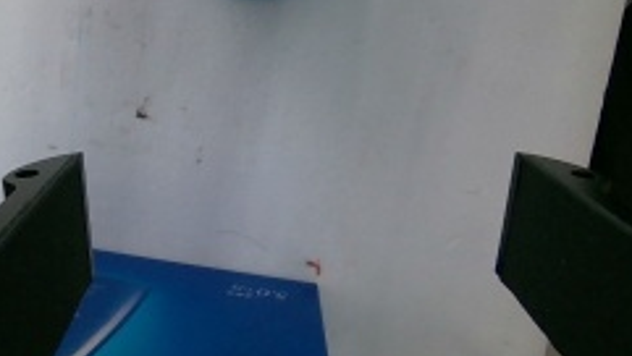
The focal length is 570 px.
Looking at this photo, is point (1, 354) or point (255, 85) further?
point (255, 85)

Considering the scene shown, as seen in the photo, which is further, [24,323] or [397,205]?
[397,205]

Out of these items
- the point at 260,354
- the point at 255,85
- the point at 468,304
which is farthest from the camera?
the point at 468,304

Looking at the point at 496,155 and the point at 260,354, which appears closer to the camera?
the point at 260,354

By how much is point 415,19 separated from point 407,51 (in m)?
0.017

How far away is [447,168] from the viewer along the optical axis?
13.36 inches

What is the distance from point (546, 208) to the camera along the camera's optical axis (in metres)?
0.100

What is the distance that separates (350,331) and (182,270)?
109mm

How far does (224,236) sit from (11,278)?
0.269 meters

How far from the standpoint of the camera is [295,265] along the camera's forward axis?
34.4 cm

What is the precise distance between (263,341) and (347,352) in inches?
4.44

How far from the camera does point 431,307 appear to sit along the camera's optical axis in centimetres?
35.4

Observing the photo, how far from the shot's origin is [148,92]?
12.62 inches

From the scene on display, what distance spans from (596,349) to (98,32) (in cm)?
30.0

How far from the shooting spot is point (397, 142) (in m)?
0.335

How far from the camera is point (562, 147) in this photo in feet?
1.122

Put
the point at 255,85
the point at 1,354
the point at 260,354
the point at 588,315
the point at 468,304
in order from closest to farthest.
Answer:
the point at 1,354 → the point at 588,315 → the point at 260,354 → the point at 255,85 → the point at 468,304

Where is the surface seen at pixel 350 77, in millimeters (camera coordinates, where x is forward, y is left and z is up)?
(327, -18, 57)

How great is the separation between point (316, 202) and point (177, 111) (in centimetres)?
9.7

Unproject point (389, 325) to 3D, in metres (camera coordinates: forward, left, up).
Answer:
(0.354, -0.043, -0.090)

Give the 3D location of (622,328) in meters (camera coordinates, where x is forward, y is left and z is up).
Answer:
(0.082, -0.041, -0.020)

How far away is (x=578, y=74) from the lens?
0.335 metres

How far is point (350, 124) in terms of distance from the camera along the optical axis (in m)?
0.331
